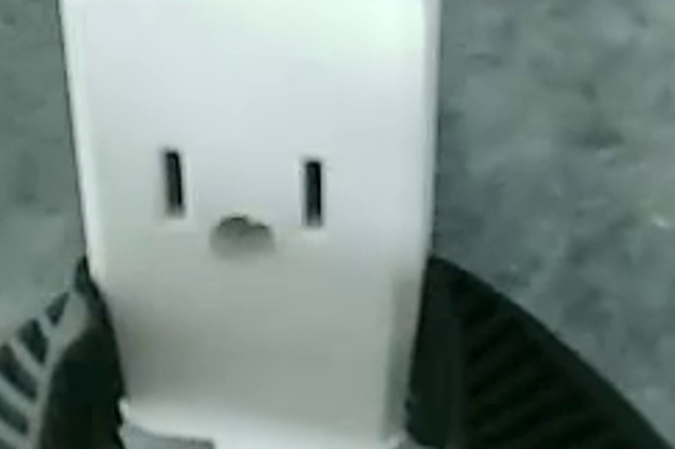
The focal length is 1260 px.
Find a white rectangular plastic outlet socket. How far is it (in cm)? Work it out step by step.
Location: (246, 37)
Edge pixels: (82, 198), (430, 198)
Size in the image = 430 − 82 = 348 px
True size ≈ 2.9 cm
Depth = focal length × true size / size in the image = 1260 × 2.9 / 348 = 10.5 cm
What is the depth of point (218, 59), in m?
0.099
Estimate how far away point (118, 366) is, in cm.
11.2
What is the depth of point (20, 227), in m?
0.131
